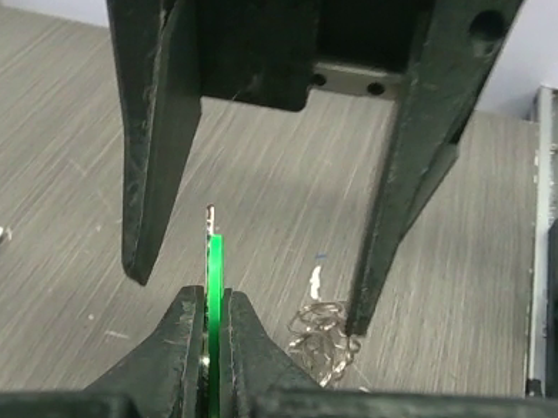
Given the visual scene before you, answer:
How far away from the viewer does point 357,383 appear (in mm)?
368

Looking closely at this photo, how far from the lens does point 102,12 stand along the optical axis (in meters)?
0.72

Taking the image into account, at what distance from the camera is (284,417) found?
3.5cm

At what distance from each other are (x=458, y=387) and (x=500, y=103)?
0.39 m

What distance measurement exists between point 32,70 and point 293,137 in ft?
0.99

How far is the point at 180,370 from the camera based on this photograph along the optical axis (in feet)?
0.29

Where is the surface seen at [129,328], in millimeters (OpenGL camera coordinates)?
(-105, -84, -380)

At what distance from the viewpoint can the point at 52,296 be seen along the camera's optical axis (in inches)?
15.49

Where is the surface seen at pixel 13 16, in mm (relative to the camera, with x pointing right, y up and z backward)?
(-337, 245, -686)

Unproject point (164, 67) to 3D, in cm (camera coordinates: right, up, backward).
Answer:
(-3.0, 3.6, -14.4)

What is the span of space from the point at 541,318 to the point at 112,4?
38.1 cm

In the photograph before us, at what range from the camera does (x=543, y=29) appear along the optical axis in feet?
1.97

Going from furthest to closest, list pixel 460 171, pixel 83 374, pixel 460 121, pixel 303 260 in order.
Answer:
pixel 460 171
pixel 303 260
pixel 83 374
pixel 460 121

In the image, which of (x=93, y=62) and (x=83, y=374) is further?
(x=93, y=62)

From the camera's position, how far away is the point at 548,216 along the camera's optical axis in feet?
1.63

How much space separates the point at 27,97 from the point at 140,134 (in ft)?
1.59

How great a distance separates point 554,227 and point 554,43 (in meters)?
0.23

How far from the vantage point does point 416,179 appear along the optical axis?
5.55 inches

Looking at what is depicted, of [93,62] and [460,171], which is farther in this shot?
[93,62]

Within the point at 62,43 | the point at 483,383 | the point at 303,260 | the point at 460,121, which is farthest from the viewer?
the point at 62,43

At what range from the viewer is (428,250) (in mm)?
457

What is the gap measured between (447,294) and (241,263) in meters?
0.15

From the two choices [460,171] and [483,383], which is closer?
[483,383]
